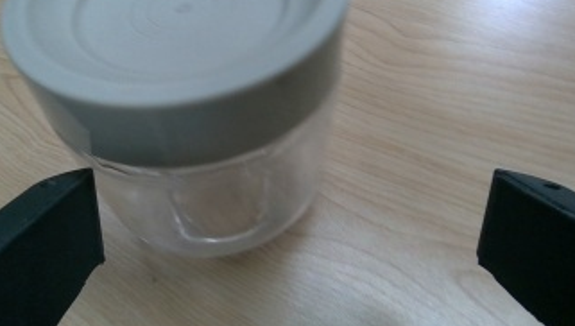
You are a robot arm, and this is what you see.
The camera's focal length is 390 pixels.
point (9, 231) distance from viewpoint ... 57 mm
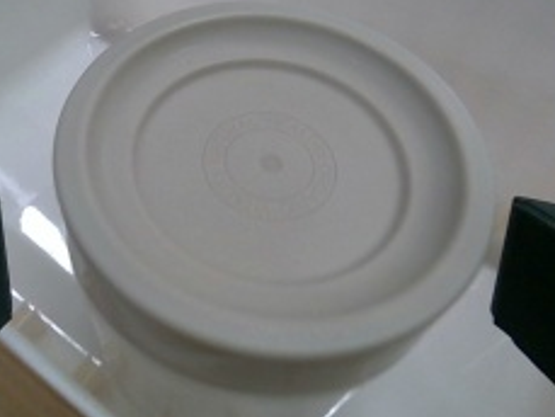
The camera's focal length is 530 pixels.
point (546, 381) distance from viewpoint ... 177 mm
